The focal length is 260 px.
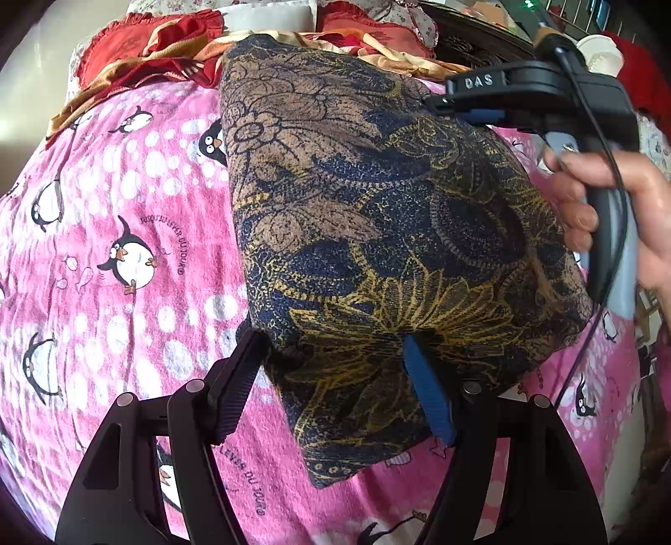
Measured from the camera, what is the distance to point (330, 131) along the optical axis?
12.2 centimetres

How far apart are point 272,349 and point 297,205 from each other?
0.213 ft

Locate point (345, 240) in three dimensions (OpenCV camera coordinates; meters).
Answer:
(0.006, -0.015, 0.112)

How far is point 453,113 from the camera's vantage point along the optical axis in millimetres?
150

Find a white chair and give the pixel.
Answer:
(596,50)

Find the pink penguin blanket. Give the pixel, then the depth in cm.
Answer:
[126, 218], 13.4 cm

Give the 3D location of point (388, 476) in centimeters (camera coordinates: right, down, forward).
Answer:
(2.7, 9.7, 9.5)

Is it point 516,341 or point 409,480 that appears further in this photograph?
point 516,341

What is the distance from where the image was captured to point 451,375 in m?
0.08

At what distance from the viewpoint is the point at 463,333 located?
0.12m

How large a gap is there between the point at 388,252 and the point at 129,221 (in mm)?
167

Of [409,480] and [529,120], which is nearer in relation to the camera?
[409,480]

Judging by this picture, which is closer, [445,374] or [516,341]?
[445,374]

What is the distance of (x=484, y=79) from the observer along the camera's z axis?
99 mm

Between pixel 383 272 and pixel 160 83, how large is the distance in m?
0.31

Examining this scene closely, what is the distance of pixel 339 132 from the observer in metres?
0.12

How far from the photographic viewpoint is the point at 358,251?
4.38 inches

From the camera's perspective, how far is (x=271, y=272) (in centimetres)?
11.0

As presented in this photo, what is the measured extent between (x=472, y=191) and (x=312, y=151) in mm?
94
